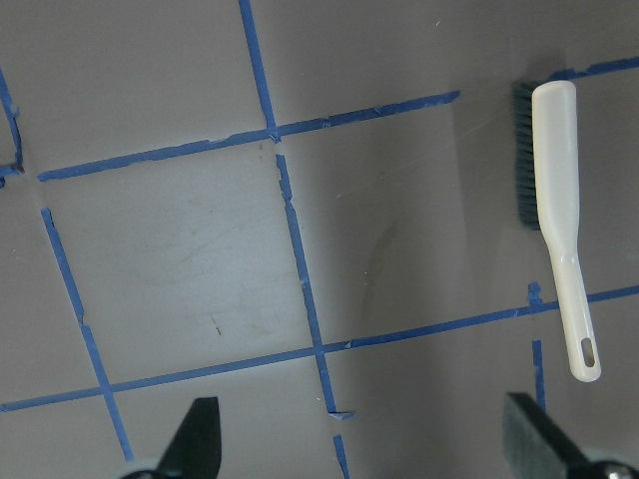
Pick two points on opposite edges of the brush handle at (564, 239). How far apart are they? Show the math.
True span ~ 28.2 cm
Endpoints: (550, 81), (577, 379)
Span in the image = sqrt((577 - 550)**2 + (379 - 81)**2) = 299 px
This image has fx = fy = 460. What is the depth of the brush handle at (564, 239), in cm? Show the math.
Distance from the camera = focal length * true span / span in the image = 460 * 28.2 / 299 = 43.4 cm
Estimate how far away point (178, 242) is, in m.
0.479
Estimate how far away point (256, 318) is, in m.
0.504
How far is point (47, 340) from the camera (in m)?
0.502
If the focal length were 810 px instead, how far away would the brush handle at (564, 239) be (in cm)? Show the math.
Distance from the camera = focal length * true span / span in the image = 810 * 28.2 / 299 = 76.4 cm
